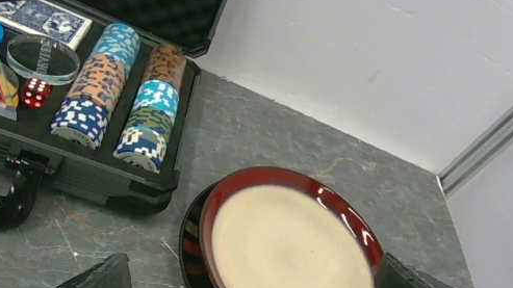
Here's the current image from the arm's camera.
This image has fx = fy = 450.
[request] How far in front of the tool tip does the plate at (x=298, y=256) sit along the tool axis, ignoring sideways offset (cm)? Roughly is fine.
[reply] 15 cm.
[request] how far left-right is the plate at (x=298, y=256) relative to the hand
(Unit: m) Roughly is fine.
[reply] Right by 0.04 m.
